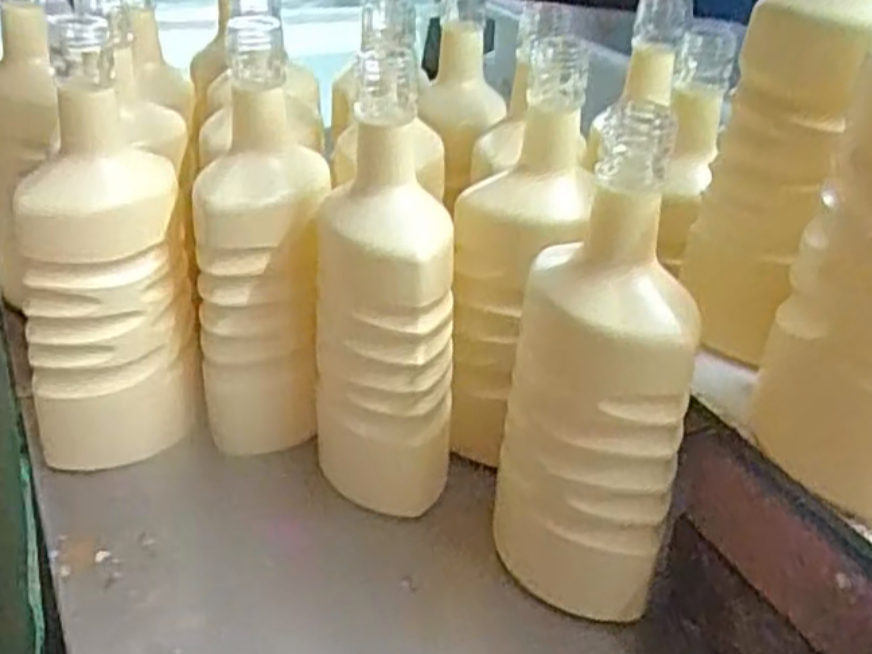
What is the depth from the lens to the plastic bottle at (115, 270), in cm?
53.3
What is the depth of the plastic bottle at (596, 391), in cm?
44.1
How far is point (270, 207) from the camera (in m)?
0.510
